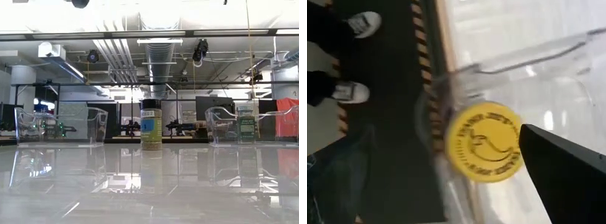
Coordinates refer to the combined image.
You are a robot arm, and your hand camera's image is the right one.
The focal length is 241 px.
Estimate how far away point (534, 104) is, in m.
0.25
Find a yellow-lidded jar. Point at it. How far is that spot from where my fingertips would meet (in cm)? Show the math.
Where the fingertips would meet: pixel (452, 137), depth ≈ 10.9 cm
Yellow-lidded jar: pixel (483, 142), depth ≈ 14.7 cm
Ahead = object depth - fingertip depth = 14.7 - 10.9 = 3.8 cm
Right of the fingertips ≈ 2.2 cm
Down from the fingertips ≈ 0.9 cm
Straight-line distance = √(ahead² + right² + down²) = √(3.8² + 2.2² + 0.9²) = 4.5 cm
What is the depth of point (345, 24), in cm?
115.6
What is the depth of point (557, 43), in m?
0.25
